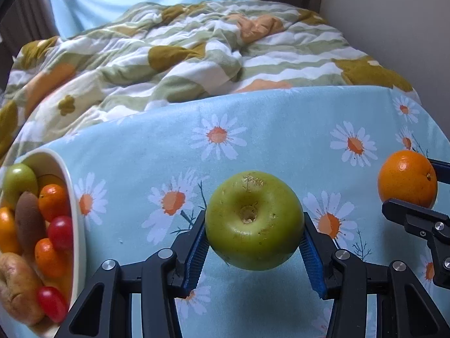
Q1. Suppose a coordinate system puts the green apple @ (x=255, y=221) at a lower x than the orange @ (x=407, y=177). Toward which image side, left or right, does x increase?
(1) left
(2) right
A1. 2

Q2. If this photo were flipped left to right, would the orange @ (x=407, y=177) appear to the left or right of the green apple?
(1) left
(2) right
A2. 1

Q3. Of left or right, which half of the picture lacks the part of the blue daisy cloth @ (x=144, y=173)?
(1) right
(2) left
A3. 1

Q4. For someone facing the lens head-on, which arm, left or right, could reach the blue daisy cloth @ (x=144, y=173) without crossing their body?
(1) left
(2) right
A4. 2

